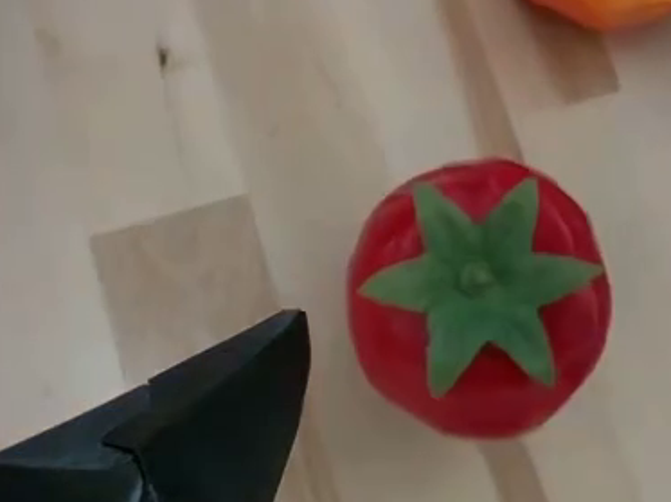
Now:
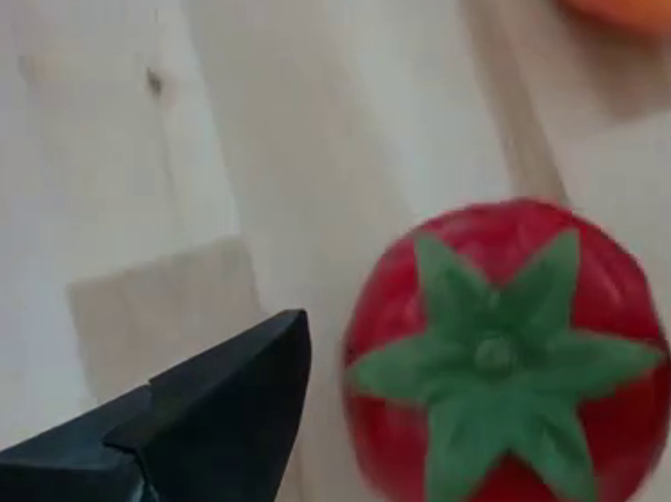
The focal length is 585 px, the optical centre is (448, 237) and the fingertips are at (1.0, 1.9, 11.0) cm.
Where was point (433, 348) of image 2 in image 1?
[428, 270]
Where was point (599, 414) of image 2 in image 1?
[556, 317]
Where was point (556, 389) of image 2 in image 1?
[523, 298]
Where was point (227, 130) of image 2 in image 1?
[231, 101]
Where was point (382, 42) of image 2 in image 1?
[367, 27]
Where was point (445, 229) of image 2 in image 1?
[434, 180]
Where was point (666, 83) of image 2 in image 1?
[608, 72]
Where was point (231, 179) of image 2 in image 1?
[235, 144]
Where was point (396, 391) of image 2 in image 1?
[399, 302]
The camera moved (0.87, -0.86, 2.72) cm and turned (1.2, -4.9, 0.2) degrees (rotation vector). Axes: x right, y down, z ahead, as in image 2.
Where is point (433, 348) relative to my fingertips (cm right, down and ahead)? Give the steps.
In image 1: (428, 270)
Lens distortion: small
With the camera's turn undone = (428, 270) rotated by (-1.2, 4.9, -0.2) degrees = (478, 282)
Disparity in y = 282 − 348 = -66 px
Pixels from centre = 282 − 237 = 45 px
Depth = (focal length × move down − pixels from centre × move ahead) / disparity = (585 × (-0.86) − 45 × 2.72) / (-66) = (-503.1 − 122.4) / (-66) = -625.5 / (-66) = 9.5 cm
Right of the camera = (x − centre x) × depth / focal length = (433 − 448) × 9.5 / 585 = -0.2 cm
Down from the camera = (y − centre y) × depth / focal length = (348 − 237) × 9.5 / 585 = 1.8 cm
From the fingertips = (right, down, depth) − fingertips = (-0.2, 1.8, 9.5) − (1.0, 1.9, 11.0) = (-1.2, -0.1, -1.5) cm
Between the fingers? yes
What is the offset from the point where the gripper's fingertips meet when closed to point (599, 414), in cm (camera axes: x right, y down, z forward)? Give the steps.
In image 1: (556, 317)
Lens distortion: small
With the camera's turn undone = (556, 317) rotated by (-1.2, 4.9, -0.2) degrees = (609, 331)
Disparity in y = 331 − 414 = -83 px
Pixels from centre = 331 − 237 = 94 px
Depth = (focal length × move down − pixels from centre × move ahead) / disparity = (585 × (-0.86) − 94 × 2.72) / (-83) = (-503.1 − 255.68) / (-83) = -758.78 / (-83) = 9.1 cm
Right of the camera = (x − centre x) × depth / focal length = (599 − 448) × 9.1 / 585 = 2.3 cm
Down from the camera = (y − centre y) × depth / focal length = (414 − 237) × 9.1 / 585 = 2.8 cm
From the fingertips = (right, down, depth) − fingertips = (2.3, 2.8, 9.1) − (1.0, 1.9, 11.0) = (1.3, 0.9, -1.9) cm
Between the fingers? yes
